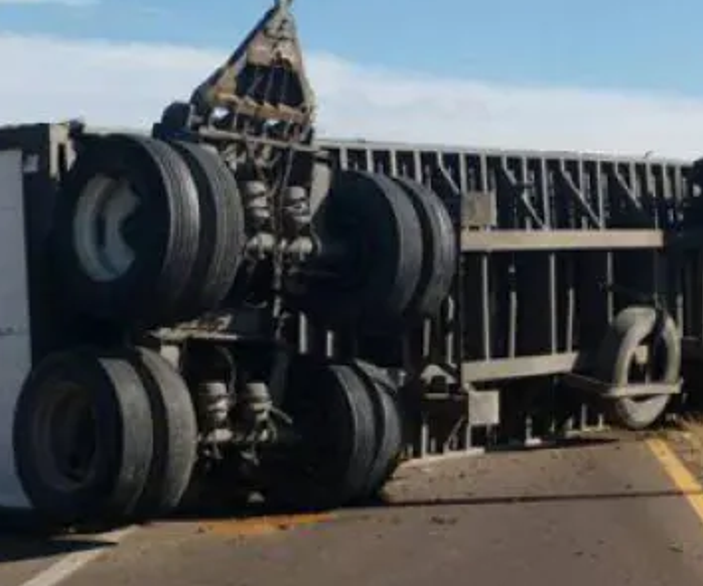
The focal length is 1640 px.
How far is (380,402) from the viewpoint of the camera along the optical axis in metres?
12.6

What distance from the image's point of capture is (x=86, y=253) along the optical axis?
1135 cm

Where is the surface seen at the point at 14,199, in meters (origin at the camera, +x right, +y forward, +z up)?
(-2.42, 11.77, 0.67)

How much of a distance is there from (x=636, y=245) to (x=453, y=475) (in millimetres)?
4481

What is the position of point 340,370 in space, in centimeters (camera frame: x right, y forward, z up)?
(-8, 1266, -60)

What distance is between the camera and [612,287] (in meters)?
18.1

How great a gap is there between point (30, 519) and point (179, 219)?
253cm

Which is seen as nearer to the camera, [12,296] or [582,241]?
[12,296]

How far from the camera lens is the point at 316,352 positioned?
13858 millimetres

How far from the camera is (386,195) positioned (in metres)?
13.3

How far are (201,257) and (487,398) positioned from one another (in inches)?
156

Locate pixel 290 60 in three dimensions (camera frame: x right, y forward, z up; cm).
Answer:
(-51, 1375, 193)

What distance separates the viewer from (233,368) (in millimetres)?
12338

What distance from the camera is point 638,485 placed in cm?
1366

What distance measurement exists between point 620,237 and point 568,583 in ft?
30.0

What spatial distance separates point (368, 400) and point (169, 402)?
2.16m

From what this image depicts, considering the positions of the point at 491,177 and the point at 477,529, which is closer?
the point at 477,529

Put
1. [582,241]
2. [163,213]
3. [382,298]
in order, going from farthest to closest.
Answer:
[582,241]
[382,298]
[163,213]

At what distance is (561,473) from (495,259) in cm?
271

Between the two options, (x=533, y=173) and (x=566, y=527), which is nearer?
(x=566, y=527)

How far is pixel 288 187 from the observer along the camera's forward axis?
43.3ft

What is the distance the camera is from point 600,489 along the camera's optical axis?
13470 mm

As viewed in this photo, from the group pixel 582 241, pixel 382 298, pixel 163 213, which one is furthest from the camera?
pixel 582 241
